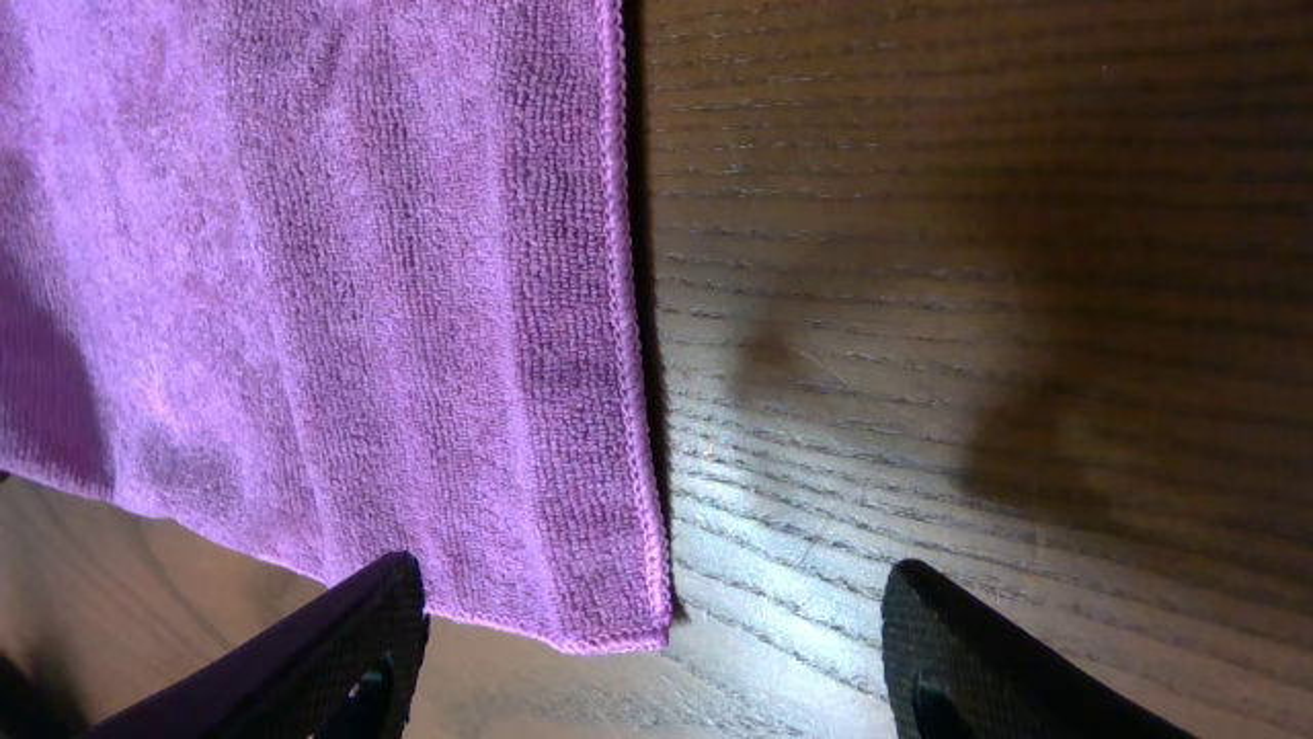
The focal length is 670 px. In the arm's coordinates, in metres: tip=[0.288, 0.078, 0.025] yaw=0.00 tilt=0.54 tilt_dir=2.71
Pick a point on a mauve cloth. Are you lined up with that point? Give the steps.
Mauve cloth: pixel (321, 370)
Spot straight below the gripper: (745, 513)
Gap right in the image ≈ -0.124 m
Gap up in the image ≈ 0.014 m
Image right, in the arm's axes = (cos(yaw), sin(yaw)) = (cos(0.00), sin(0.00)) = (1.000, 0.000)
Image up, in the arm's axes = (-sin(yaw), cos(yaw)) = (0.000, 1.000)
Move = gap right × image right + gap up × image up = -0.124 × (1.000, 0.000) + 0.014 × (0.000, 1.000) = (-0.124, 0.014) m
Target = tip + move = (0.288, 0.078) + (-0.124, 0.014) = (0.164, 0.092) m
Distance to move = √((-0.124)² + 0.014²) = 0.125 m
Lined up (within 0.02 m)? 0.125 ≥ 0.02, so no
